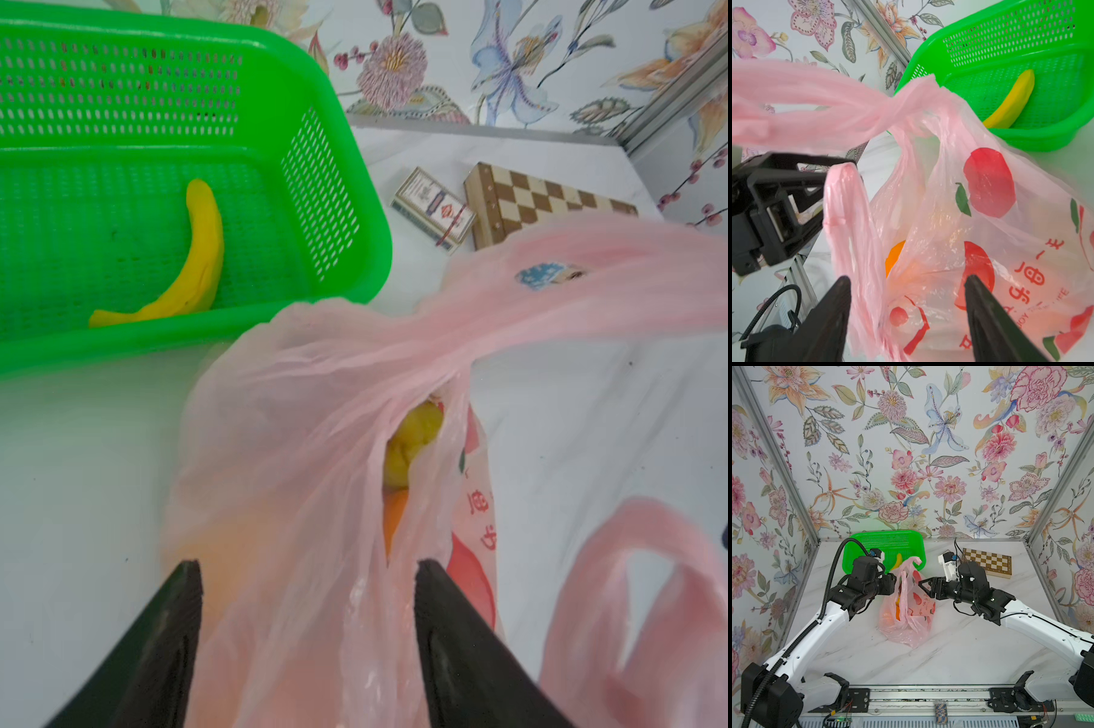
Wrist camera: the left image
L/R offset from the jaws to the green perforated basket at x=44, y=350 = 13.6 centimetres left
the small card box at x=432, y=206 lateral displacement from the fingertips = 14.2 centimetres right
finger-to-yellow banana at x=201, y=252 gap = 27.9 centimetres
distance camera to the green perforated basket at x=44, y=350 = 21.3 centimetres
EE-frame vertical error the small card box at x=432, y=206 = 2.3 centimetres up
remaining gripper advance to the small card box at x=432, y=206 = 40.9 centimetres
